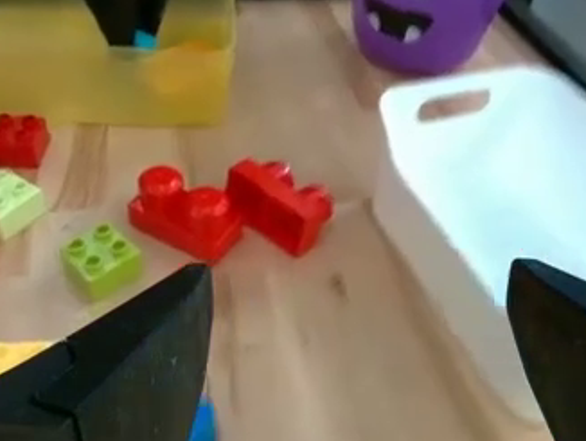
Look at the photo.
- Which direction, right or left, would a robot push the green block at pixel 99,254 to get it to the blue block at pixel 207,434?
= right
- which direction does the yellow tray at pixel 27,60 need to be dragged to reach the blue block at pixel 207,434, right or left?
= right
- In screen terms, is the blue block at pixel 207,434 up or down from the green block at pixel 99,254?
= down
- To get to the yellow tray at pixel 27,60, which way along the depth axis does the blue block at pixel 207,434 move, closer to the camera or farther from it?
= farther
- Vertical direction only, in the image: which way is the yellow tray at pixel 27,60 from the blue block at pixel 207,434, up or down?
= up
